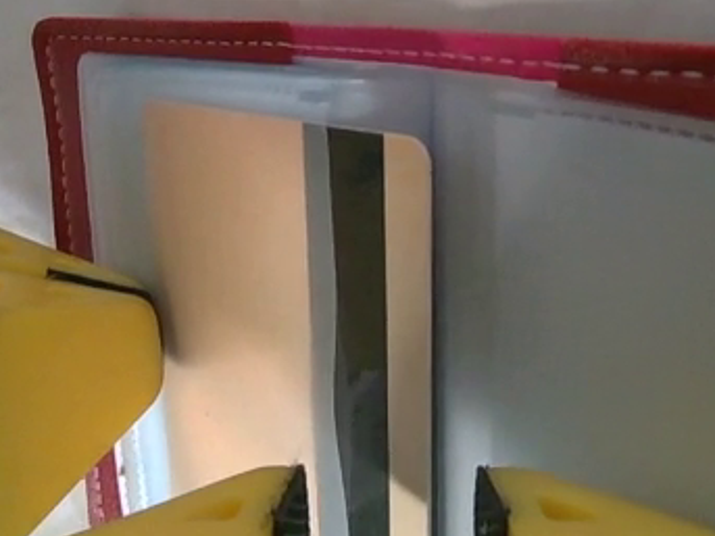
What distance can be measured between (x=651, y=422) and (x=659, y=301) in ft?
0.045

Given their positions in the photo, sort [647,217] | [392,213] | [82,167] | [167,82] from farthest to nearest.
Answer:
[82,167] > [167,82] > [392,213] > [647,217]

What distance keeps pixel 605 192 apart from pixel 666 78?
0.014 metres

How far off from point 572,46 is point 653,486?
0.048m

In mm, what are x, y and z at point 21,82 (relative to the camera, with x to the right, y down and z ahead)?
(-68, -38, 166)

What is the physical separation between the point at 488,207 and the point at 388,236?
15mm

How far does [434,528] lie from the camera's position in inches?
4.55

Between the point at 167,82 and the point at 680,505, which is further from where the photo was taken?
the point at 167,82

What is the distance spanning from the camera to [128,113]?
0.445ft

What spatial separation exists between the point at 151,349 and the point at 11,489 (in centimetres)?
3.0

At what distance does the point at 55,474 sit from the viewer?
0.361 feet

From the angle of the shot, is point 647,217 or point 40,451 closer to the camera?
point 647,217

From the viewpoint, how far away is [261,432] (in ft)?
0.420

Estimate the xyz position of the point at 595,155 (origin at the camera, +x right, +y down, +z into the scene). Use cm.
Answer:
(2.5, -1.2, 8.5)

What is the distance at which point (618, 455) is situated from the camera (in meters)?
0.092

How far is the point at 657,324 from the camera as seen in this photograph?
0.085 meters

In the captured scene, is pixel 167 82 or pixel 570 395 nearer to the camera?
pixel 570 395

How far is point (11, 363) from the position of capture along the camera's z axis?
0.100m

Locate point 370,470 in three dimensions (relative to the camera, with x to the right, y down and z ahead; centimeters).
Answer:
(0.2, 2.8, 11.8)

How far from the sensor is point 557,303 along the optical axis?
0.304 ft

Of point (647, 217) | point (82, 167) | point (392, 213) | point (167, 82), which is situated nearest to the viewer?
point (647, 217)

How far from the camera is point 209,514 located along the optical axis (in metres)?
0.082

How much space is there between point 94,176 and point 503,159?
3.31 inches
